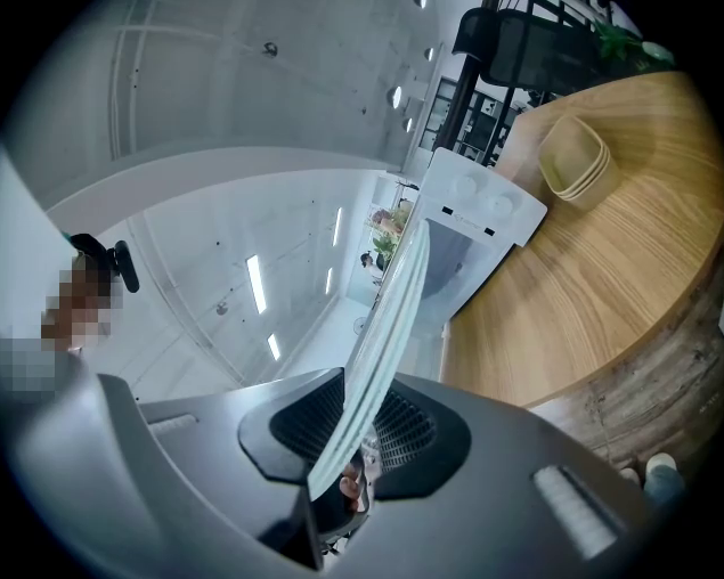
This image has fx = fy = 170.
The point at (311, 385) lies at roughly 3.1 in from the camera.
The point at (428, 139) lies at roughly 165.5 in from the camera.
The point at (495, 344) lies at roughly 10.7 in from the camera.
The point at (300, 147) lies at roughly 53.0 in from the camera.
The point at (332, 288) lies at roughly 252.0 in from the camera.
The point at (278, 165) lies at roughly 44.5 in from the camera.
